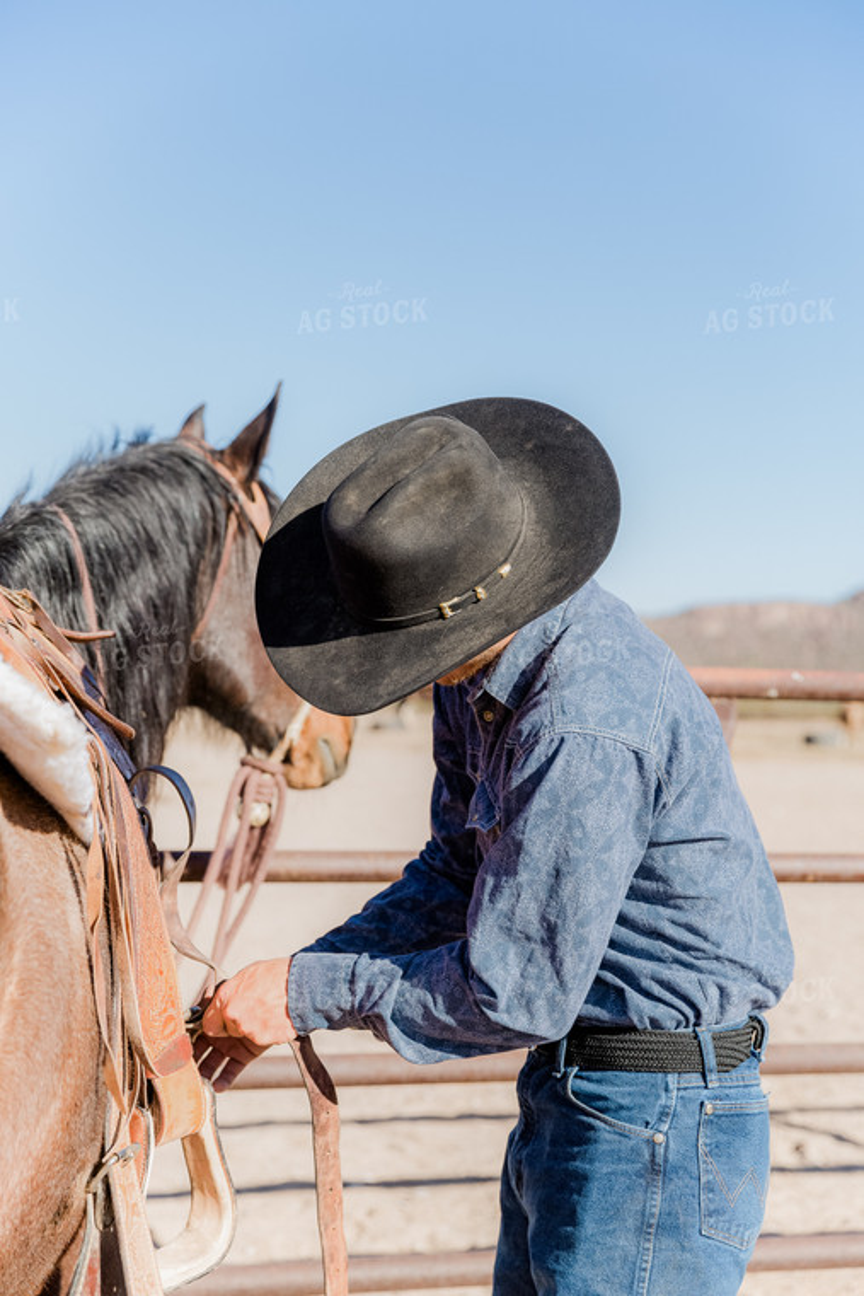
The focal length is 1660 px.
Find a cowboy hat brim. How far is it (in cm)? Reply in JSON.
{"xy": [440, 643], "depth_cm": 152.8}
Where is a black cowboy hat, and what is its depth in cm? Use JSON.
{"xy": [430, 548], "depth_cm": 149.0}
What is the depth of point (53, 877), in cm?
129.5
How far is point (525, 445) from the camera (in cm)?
167.1
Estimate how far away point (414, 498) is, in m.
1.491
